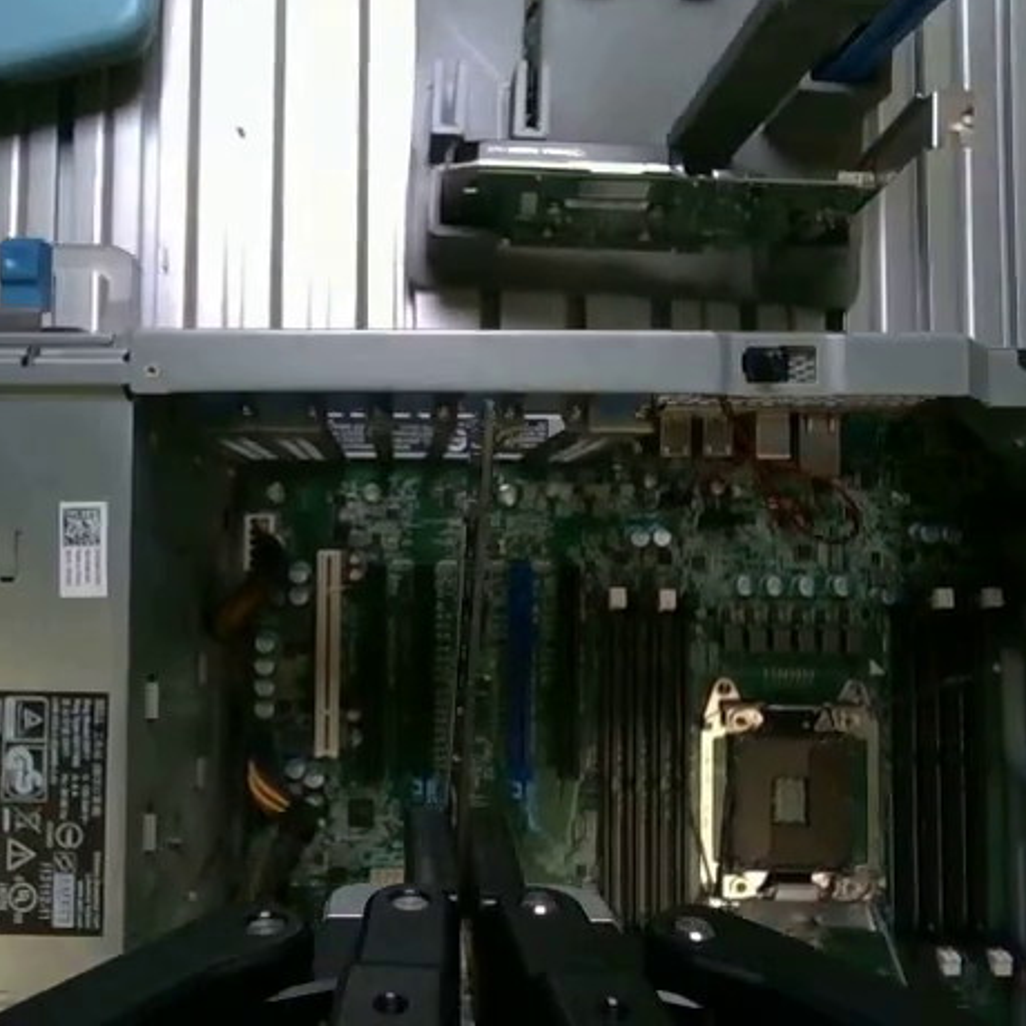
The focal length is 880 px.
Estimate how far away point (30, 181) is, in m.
0.411
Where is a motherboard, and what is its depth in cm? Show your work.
Position in the image: (726, 692)
Edges: (249, 715), (992, 710)
Size in the image = √((992 − 249)² + (715 − 710)²) = 743 px
Actual size ≈ 31.9 cm
Depth = focal length × actual size / size in the image = 880 × 31.9 / 743 = 37.8 cm
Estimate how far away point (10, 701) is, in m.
0.234
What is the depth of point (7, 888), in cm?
23.1
